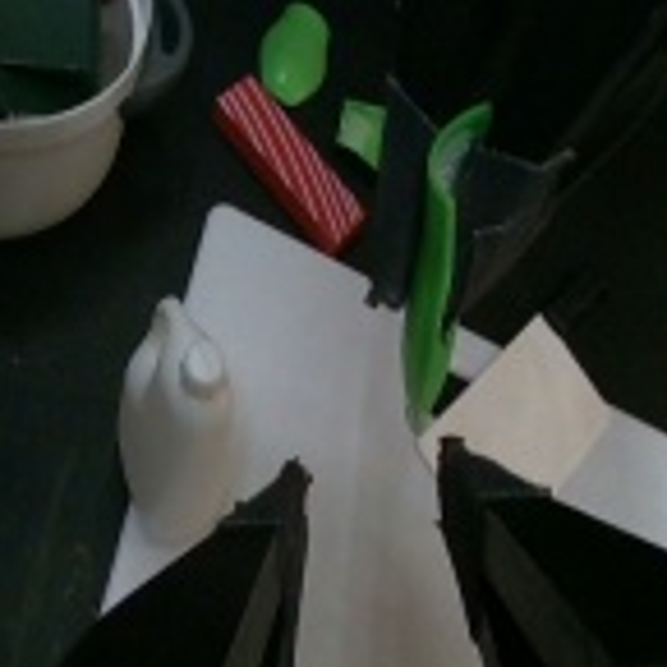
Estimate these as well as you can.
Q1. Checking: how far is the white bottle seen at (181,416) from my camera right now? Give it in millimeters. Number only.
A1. 186

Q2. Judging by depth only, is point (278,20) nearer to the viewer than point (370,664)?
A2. no

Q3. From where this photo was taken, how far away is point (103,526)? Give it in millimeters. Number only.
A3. 225

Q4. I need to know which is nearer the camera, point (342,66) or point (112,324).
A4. point (112,324)

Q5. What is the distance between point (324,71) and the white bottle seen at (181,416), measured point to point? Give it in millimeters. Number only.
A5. 195

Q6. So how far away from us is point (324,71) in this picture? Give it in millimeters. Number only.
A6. 344

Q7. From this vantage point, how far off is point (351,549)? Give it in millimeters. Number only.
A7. 251

